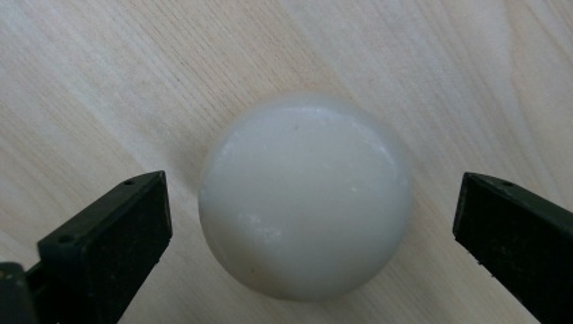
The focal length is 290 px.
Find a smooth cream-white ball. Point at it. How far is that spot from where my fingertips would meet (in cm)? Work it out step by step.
Where the fingertips would meet: at (309, 178), depth ~ 11.2 cm
Smooth cream-white ball: at (304, 191), depth ~ 8.5 cm
Ahead = object depth - fingertip depth = 8.5 - 11.2 = -2.7 cm
Right of the fingertips ~ -0.3 cm
Down from the fingertips ~ 0.2 cm
Straight-line distance = sqrt(ahead**2 + right**2 + down**2) = sqrt((-2.7)**2 + (-0.3)**2 + 0.2**2) = 2.7 cm
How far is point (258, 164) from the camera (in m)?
0.08
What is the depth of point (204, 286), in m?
0.13
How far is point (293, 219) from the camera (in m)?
0.09
